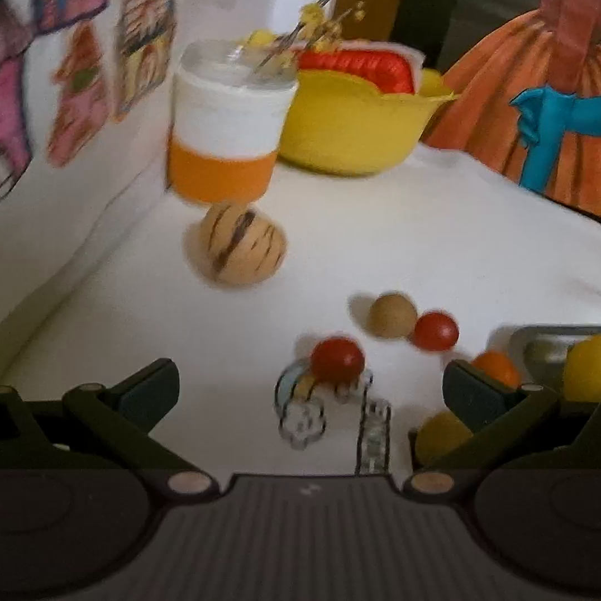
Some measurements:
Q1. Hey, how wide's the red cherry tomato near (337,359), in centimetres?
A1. 2.6 cm.

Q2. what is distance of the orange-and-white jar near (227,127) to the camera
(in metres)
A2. 0.249 m.

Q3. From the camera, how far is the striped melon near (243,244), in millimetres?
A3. 206 mm.

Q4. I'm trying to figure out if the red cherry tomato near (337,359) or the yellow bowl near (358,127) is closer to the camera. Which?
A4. The red cherry tomato.

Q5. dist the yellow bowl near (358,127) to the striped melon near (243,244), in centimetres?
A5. 16.5 cm.

